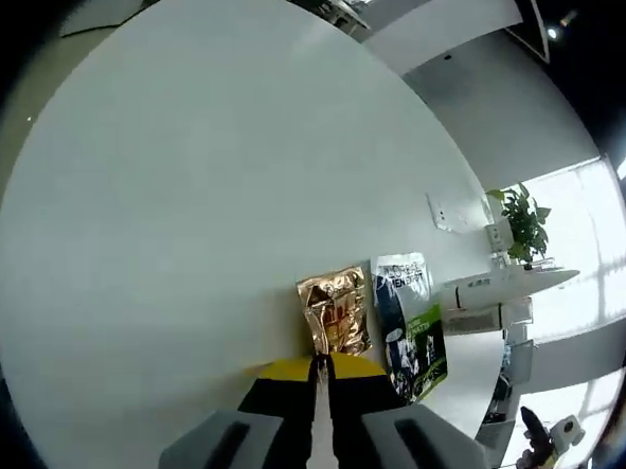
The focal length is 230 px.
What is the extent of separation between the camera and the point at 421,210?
0.281 metres

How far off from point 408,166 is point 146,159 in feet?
1.044

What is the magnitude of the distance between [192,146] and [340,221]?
0.385ft

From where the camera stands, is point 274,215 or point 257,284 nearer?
point 257,284

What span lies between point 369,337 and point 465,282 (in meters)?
0.140

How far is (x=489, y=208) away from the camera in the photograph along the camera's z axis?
111.2 cm

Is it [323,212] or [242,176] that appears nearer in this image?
[242,176]

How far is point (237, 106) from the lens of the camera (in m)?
0.142

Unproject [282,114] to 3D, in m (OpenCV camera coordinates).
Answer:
(-0.026, -0.101, 0.168)

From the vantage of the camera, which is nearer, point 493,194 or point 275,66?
point 275,66

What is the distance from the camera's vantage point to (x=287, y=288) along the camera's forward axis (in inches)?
4.92

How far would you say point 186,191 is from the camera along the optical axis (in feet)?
0.345

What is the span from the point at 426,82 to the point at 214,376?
347.0 cm

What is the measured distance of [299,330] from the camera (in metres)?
0.120

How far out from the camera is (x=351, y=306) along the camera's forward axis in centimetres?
13.5

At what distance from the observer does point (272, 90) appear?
17.1cm

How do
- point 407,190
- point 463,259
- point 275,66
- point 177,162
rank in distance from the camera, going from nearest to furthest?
point 177,162 → point 275,66 → point 407,190 → point 463,259

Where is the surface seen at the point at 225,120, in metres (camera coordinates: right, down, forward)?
(-0.061, -0.080, 0.132)

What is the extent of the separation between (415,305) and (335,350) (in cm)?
10.8

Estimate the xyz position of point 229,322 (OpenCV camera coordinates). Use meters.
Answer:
(-0.042, 0.043, 0.099)

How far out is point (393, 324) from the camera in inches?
6.26

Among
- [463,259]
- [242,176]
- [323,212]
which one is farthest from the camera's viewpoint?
[463,259]

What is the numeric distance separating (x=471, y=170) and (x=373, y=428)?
1482 millimetres
